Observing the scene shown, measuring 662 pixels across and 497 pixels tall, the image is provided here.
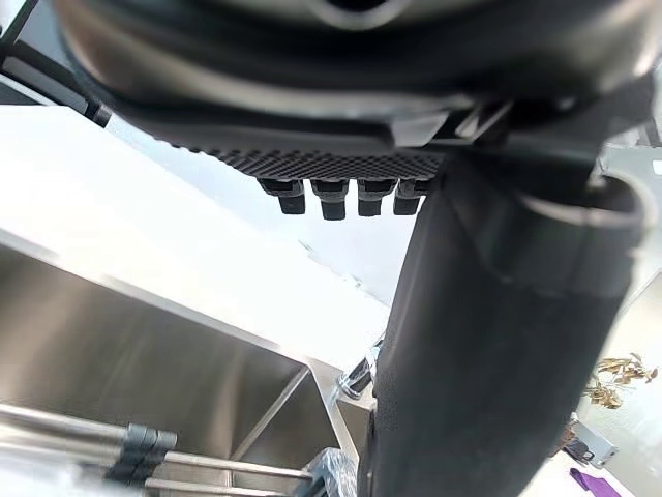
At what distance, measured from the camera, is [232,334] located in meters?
0.402

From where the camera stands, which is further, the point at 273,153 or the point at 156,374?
the point at 156,374

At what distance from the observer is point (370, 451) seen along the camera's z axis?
0.266 ft

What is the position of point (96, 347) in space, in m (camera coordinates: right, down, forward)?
(-0.262, 0.089, 0.324)

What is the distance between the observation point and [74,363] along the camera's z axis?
0.316 meters

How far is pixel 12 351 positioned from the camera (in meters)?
0.288

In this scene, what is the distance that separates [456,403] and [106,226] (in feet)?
1.816

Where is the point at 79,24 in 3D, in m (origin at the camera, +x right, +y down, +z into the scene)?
(-0.035, -0.031, 0.039)

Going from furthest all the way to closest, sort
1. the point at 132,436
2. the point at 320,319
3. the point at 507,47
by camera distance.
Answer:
the point at 320,319, the point at 132,436, the point at 507,47

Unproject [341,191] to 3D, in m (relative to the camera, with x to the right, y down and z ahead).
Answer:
(-0.001, -0.026, 0.113)

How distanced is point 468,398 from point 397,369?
0.015 meters

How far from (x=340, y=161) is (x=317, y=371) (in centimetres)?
44.4

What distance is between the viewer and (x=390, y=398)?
0.068 m

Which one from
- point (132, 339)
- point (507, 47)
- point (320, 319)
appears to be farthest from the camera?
point (320, 319)

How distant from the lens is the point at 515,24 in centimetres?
3.7

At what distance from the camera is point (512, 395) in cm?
5.3

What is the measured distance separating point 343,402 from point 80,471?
29.4 centimetres

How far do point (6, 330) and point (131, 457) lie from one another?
186 mm

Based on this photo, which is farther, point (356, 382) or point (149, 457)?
point (356, 382)

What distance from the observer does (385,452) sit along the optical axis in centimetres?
7.2

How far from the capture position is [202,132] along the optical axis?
0.175 ft

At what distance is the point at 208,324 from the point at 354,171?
0.367 metres
